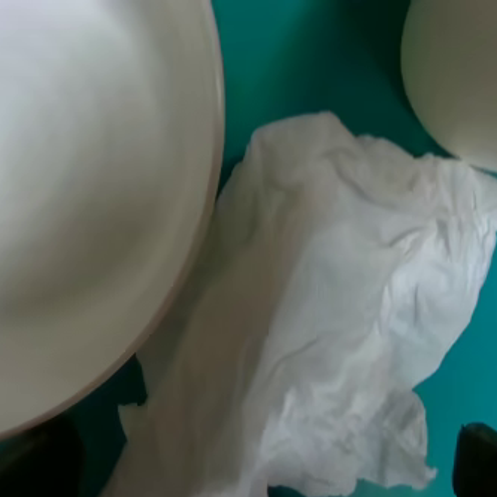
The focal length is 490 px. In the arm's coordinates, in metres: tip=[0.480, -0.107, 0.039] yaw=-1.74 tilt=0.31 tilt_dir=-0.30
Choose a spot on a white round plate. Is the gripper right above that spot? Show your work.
White round plate: pixel (8, 120)
Spot straight below the gripper: (264, 430)
Offset right in the picture ~ -0.063 m
Offset up in the picture ~ 0.066 m
Picture right, in the arm's axes = (cos(yaw), sin(yaw)) = (cos(-1.74), sin(-1.74)) = (-0.168, -0.986)
Picture up, in the arm's axes = (-sin(yaw), cos(yaw)) = (0.986, -0.168)
Move = offset right * picture right + offset up * picture up = -0.063 * (-0.168, -0.986) + 0.066 * (0.986, -0.168) = (0.076, 0.051) m
New position = tip + move = (0.480, -0.107) + (0.076, 0.051) = (0.556, -0.056) m
Distance to move = sqrt(0.076**2 + 0.051**2) = 0.092 m
Lined up (within 0.02 m)? 0.092 >= 0.02, so no
